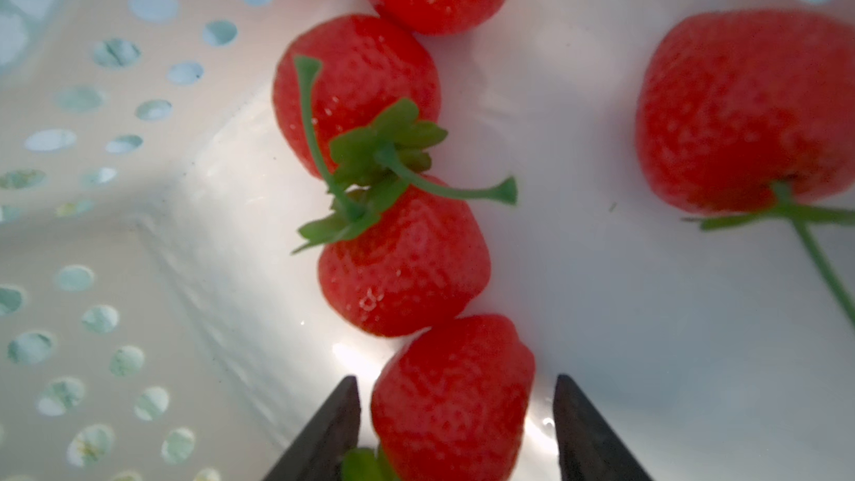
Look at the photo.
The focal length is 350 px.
Q: Relative to where the hand is now, is the perforated basket @ column 141, row 350 left or right?
A: left
Q: How far ahead of the fingertips, along the approach axis, is the perforated basket @ column 141, row 350? (in centimeters) Number only.
A: 2.2
Q: Which direction, up or down in its own view, must the hand go to point right at the red strawberry @ column 452, row 389?
A: up
